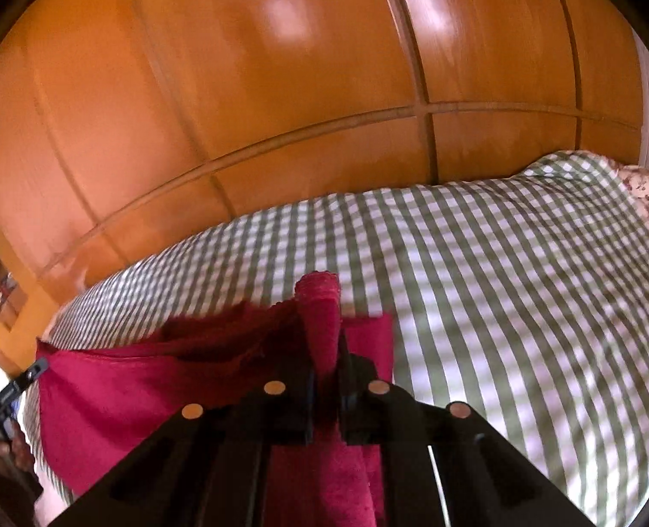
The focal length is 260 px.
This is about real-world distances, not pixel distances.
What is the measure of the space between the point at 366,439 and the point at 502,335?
20.4cm

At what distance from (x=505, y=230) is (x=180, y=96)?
0.536 meters

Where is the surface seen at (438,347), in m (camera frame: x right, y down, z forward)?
(0.100, 0.073, 0.207)

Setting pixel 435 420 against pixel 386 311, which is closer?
pixel 435 420

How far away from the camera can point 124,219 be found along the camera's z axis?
1.601ft

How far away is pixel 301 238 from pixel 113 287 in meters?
0.488

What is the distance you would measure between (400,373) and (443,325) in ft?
0.210

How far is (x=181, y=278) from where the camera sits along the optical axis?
40.8cm

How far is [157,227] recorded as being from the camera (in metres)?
0.509

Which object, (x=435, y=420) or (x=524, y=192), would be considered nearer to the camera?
(x=435, y=420)

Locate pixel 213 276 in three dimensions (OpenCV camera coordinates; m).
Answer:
(-0.173, 0.019, 0.385)

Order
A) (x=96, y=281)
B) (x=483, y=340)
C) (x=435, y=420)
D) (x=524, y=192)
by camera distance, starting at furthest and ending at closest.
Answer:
1. (x=96, y=281)
2. (x=524, y=192)
3. (x=483, y=340)
4. (x=435, y=420)

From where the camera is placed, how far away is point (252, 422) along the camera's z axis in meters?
0.061

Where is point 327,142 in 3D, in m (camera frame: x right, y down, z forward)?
(0.005, -0.198, 0.398)

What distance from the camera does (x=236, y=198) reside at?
46.8 cm

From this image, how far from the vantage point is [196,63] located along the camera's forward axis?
0.949 ft

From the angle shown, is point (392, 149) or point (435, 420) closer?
point (435, 420)

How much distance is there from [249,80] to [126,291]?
1.616 ft

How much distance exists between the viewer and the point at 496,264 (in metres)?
0.262

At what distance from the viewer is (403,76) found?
313 mm

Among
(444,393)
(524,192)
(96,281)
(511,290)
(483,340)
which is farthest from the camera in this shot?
(96,281)

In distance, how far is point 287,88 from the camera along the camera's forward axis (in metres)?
0.335

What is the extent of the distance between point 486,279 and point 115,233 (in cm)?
77.0
